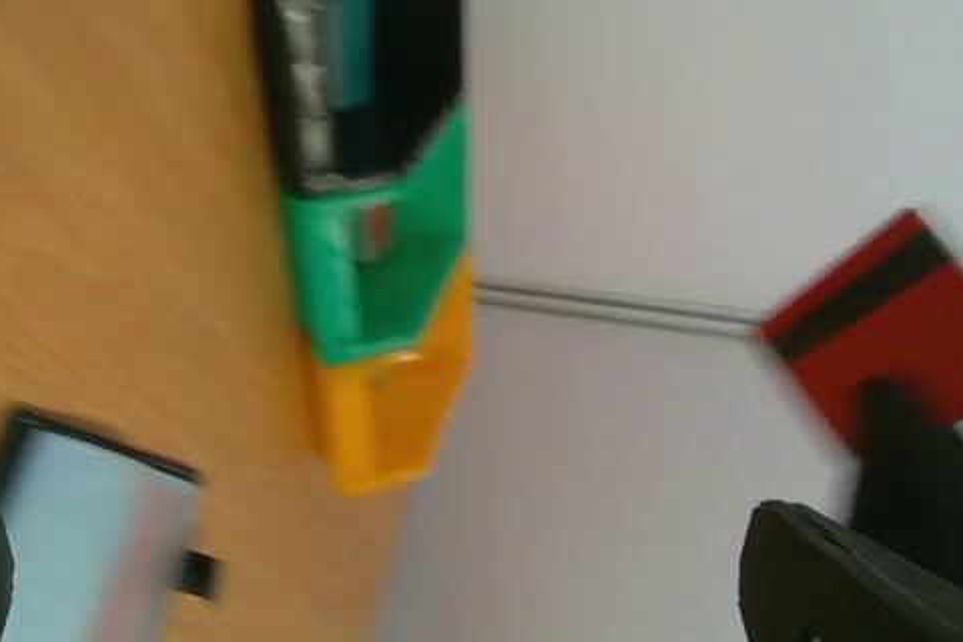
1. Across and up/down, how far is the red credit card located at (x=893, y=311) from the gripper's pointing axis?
Right by 15.0 centimetres; down by 3.9 centimetres
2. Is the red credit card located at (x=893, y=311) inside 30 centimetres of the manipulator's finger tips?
Yes
